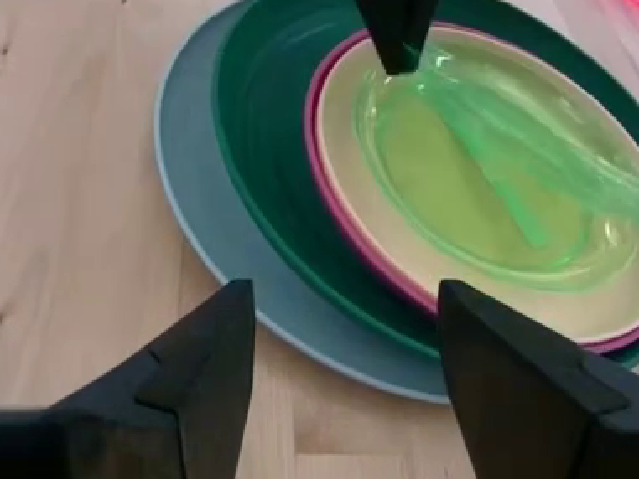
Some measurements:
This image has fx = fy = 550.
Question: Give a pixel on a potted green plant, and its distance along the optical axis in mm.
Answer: potted green plant not found

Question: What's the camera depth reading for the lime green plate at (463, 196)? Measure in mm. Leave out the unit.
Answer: 264

